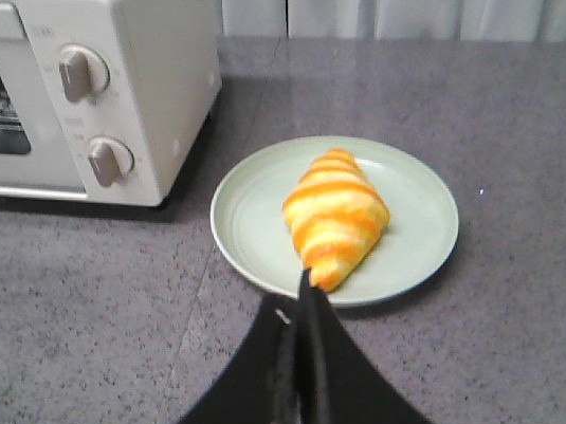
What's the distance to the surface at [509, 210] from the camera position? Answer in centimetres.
44.9
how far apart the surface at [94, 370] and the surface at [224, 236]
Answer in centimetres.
13.0
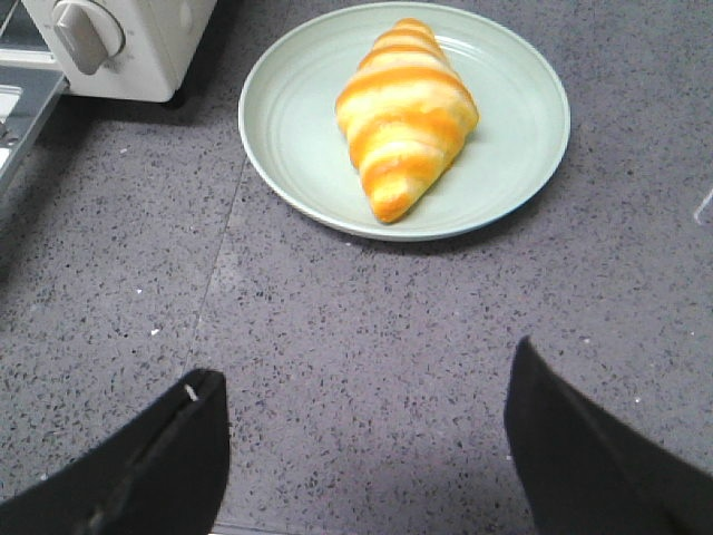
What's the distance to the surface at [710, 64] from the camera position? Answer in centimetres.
38.4
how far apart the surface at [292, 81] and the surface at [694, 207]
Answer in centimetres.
25.9
